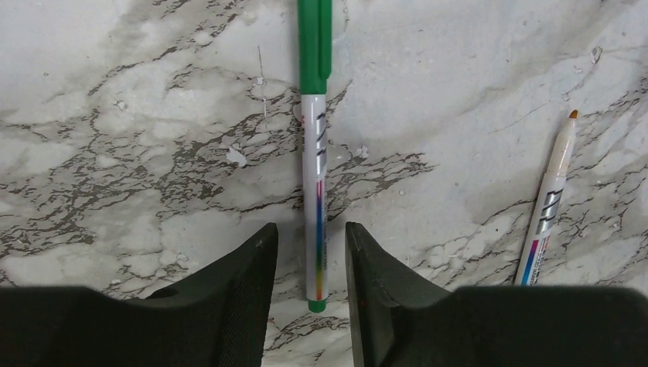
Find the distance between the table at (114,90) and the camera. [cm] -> 12.5
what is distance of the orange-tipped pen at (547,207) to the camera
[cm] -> 18.2
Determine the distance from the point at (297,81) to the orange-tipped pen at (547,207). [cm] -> 15.1
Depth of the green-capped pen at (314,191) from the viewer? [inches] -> 5.8
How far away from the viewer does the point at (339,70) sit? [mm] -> 141
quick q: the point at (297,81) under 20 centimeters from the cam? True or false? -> True
